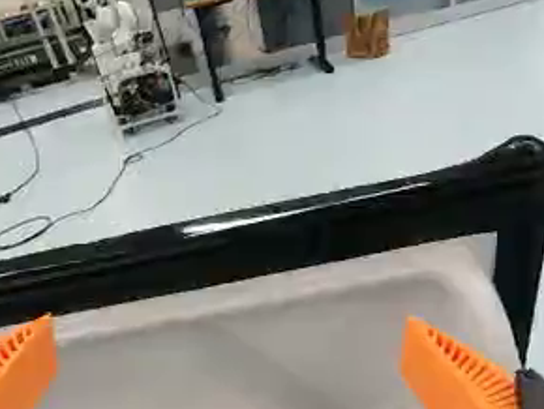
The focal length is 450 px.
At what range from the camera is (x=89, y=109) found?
4.111m

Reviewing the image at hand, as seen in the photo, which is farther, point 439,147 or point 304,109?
point 304,109

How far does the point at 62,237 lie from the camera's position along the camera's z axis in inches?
80.23

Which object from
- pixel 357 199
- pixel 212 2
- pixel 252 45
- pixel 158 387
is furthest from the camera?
pixel 252 45

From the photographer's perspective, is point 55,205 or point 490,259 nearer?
point 490,259

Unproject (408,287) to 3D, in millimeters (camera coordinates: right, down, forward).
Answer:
(70, 44, 238)

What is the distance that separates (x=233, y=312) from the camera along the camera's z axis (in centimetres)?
23.5

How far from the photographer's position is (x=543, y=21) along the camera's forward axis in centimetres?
366.7

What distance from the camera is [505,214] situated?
0.772 ft

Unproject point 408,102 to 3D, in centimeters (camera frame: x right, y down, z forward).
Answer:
(78.9, -59.1, 274.0)

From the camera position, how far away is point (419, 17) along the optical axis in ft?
13.665

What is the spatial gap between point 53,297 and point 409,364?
17.8 centimetres

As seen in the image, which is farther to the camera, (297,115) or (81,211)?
(297,115)

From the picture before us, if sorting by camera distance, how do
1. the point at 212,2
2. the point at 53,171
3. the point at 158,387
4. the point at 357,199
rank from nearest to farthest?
the point at 357,199, the point at 158,387, the point at 53,171, the point at 212,2

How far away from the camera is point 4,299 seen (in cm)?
22.5

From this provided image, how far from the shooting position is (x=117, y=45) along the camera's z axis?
294.9 centimetres

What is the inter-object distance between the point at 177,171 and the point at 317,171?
80.4 cm

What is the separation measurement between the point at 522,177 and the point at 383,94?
284.7 cm

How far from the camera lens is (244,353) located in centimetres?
25.5

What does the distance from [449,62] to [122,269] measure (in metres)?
3.439

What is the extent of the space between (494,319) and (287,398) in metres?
0.129

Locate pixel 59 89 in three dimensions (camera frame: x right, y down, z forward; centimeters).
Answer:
(-255.9, -137.7, 523.7)

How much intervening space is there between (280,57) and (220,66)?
52.6cm
